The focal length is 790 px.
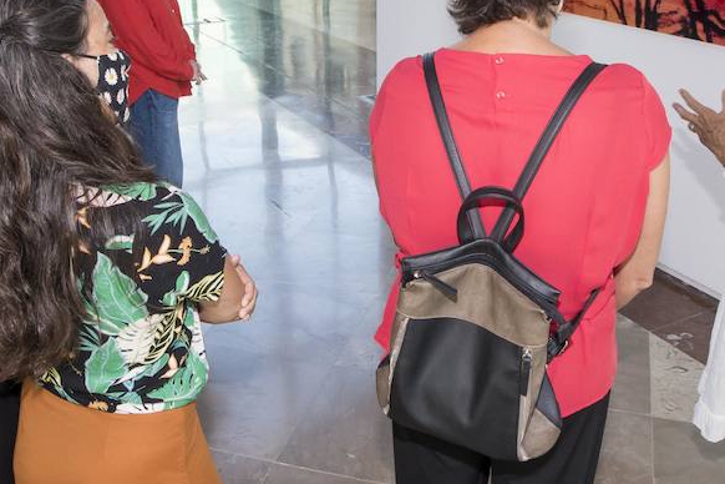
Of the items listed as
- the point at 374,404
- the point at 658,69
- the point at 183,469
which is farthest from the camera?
the point at 658,69

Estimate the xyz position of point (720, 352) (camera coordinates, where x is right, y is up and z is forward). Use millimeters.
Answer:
(979, -286, 2324)

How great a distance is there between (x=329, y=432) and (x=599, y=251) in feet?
6.26

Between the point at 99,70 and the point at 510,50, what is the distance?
75 centimetres

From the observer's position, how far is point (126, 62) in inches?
60.3

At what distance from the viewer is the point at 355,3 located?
39.5 ft

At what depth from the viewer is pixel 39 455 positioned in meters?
1.49

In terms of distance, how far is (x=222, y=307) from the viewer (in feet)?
4.69

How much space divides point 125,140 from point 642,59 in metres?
3.25

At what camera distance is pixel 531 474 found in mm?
1599

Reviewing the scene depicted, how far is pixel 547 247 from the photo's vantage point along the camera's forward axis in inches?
55.9

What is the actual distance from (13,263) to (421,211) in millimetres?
708

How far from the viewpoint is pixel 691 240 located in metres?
4.05

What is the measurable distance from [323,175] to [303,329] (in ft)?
6.25

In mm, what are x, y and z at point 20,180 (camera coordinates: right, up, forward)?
(-554, 102, 1249)

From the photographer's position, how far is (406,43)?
5.73 meters

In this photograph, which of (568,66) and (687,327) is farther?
(687,327)

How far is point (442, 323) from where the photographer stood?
1.37 m

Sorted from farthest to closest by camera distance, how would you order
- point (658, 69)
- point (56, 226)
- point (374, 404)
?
point (658, 69) → point (374, 404) → point (56, 226)

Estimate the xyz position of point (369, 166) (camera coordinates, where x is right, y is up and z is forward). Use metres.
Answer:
(0.04, 0.56, 5.68)

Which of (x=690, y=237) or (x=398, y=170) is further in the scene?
(x=690, y=237)

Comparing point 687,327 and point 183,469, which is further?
point 687,327

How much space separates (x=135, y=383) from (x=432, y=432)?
0.53 m
